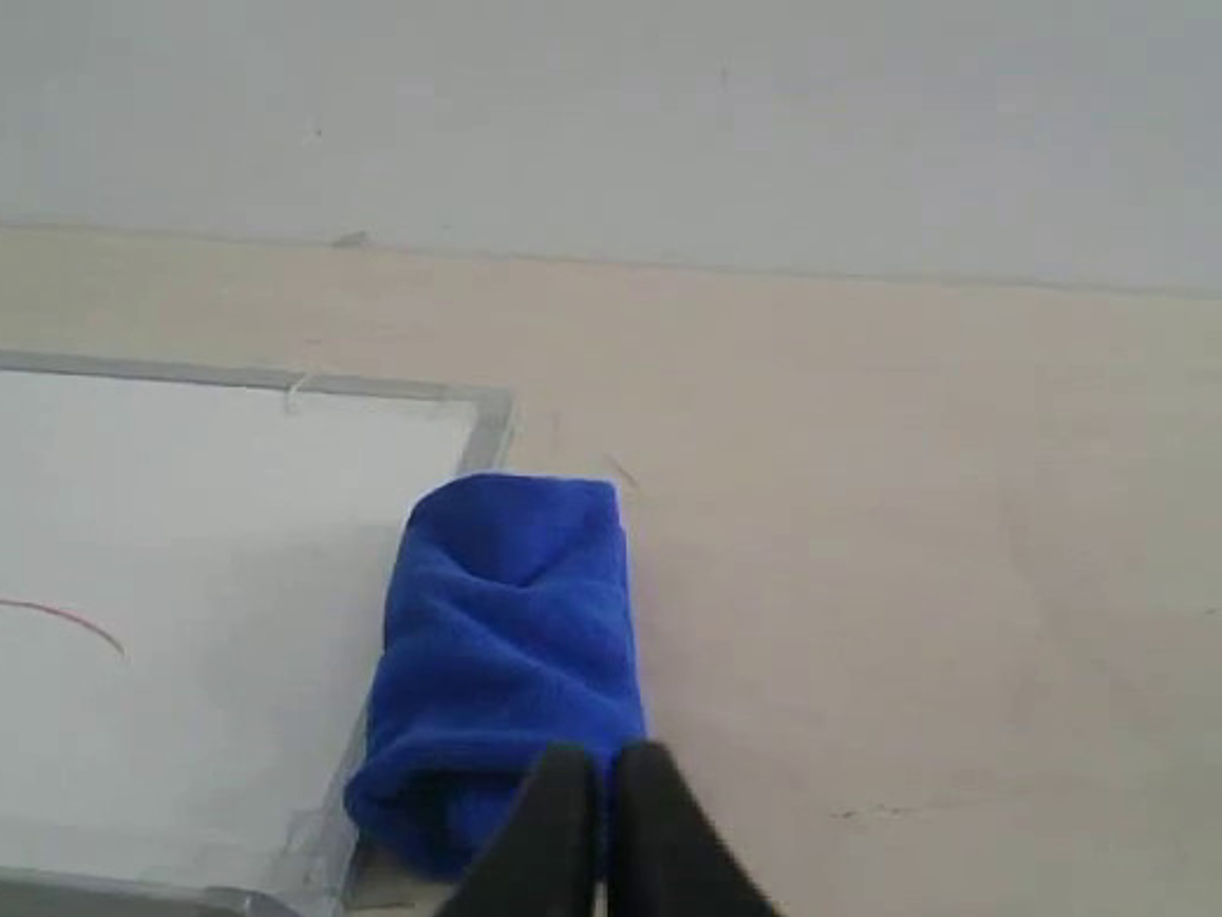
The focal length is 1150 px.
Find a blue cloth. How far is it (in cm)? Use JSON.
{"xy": [512, 634], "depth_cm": 34.9}
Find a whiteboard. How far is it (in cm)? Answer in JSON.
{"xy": [127, 704], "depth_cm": 37.7}
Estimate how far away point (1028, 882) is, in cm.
33.1
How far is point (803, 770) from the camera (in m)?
0.36
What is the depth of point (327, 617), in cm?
41.3
